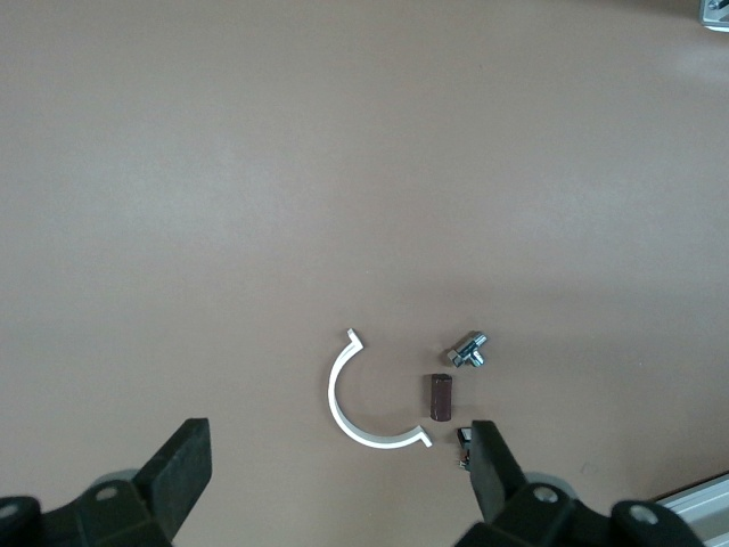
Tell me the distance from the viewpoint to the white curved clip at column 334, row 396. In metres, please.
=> about 0.619 m
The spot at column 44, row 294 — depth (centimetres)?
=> about 60.0 cm
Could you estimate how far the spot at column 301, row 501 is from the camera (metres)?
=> about 0.646 m
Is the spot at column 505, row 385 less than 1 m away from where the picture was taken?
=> yes
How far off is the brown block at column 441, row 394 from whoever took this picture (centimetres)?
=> about 62.2 cm
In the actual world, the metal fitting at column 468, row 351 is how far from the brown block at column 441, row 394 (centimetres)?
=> about 7.2 cm
